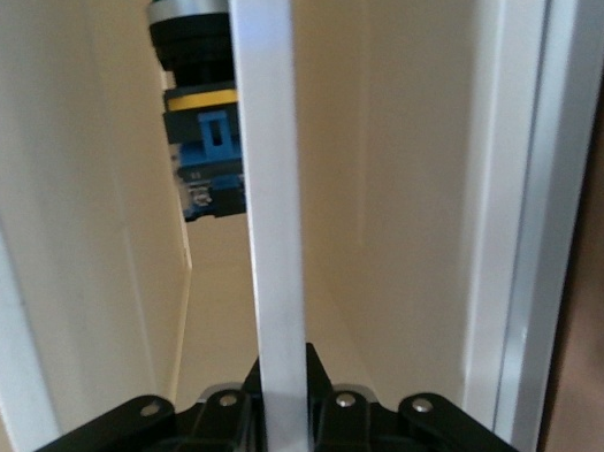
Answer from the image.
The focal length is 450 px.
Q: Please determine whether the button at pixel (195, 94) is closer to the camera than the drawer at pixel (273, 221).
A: no
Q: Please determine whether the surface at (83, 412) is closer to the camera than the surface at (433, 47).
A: yes
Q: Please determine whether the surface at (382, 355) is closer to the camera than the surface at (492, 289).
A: no
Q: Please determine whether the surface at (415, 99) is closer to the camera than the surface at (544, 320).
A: no
